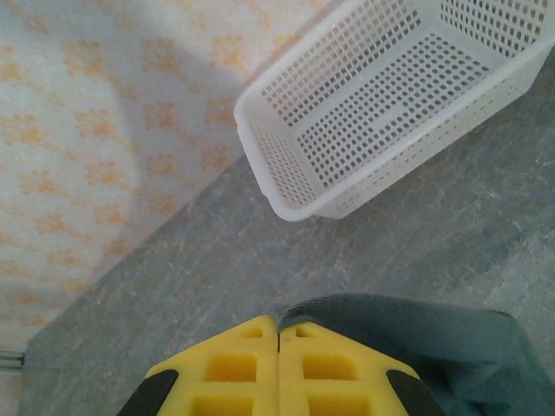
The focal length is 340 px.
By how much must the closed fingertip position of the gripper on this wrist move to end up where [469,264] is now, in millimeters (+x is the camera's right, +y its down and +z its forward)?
(193, 26, 251)

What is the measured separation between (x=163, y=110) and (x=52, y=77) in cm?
14.5

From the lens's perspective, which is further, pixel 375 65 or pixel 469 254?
pixel 375 65

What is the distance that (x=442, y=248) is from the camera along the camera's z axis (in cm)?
36.6

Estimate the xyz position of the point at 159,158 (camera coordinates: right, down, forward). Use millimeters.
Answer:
(-208, -80, 576)

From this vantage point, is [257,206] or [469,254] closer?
[469,254]

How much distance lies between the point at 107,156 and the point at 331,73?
0.38 metres

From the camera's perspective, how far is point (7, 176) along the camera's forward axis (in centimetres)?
50.8

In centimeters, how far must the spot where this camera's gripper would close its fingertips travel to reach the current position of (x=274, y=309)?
37.4

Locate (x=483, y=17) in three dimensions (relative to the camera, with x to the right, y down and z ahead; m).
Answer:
(0.242, -0.224, 0.401)

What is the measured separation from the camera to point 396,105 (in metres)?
0.47

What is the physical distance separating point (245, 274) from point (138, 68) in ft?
1.08

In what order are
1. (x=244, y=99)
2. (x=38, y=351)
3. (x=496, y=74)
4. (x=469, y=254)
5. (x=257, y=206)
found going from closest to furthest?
(x=496, y=74)
(x=469, y=254)
(x=244, y=99)
(x=257, y=206)
(x=38, y=351)

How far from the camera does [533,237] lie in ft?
1.06

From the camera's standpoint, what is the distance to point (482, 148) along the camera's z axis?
1.266 ft

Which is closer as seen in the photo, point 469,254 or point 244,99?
point 469,254

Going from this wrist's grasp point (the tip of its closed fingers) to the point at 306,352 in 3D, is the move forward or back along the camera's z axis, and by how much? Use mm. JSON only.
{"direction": "back", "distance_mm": 23}

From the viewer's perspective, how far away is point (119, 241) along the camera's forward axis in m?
0.67

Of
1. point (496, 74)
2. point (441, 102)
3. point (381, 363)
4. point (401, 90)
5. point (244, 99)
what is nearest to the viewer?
point (381, 363)

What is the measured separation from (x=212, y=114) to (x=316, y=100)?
0.564ft

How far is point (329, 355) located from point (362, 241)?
0.36 m

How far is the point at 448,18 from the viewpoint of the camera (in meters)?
0.46

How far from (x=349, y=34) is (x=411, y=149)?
23.6cm

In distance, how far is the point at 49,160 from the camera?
0.51m

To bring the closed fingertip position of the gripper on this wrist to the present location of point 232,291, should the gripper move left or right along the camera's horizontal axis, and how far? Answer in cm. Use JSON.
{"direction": "left", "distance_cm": 7.2}

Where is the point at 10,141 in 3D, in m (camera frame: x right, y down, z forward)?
(-0.383, -0.090, 0.475)

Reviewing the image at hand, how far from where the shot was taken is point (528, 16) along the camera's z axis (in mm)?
338
